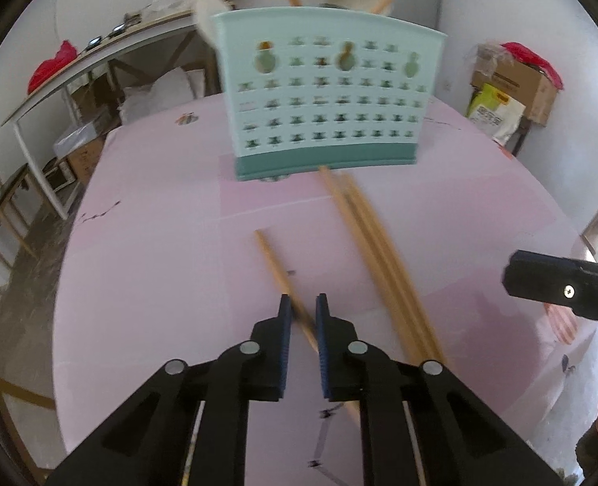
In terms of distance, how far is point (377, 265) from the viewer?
0.482 ft

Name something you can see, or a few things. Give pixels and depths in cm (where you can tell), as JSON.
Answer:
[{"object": "light green utensil basket", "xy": [323, 97], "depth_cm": 16.2}, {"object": "white side table", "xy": [83, 64]}]

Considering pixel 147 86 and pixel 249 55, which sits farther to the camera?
pixel 147 86

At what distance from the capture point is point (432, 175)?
0.214 m

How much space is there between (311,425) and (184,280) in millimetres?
112

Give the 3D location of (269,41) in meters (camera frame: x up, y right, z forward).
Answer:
(0.133, -0.020, 0.119)

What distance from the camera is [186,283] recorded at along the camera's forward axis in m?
0.140

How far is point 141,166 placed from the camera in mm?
233

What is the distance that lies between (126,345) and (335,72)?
0.232 m

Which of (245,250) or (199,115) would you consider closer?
(245,250)

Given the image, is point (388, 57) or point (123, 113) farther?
point (123, 113)

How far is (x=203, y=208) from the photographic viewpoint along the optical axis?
18.3 centimetres

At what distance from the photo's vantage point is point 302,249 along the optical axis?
6.16 inches

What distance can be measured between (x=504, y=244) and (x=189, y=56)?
1.883 meters

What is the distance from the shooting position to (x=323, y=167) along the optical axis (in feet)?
0.685

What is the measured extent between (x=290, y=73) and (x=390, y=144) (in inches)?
4.56

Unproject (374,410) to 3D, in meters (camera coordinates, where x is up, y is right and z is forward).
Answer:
(-0.044, 0.020, 0.051)

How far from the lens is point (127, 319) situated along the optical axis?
12.1 cm
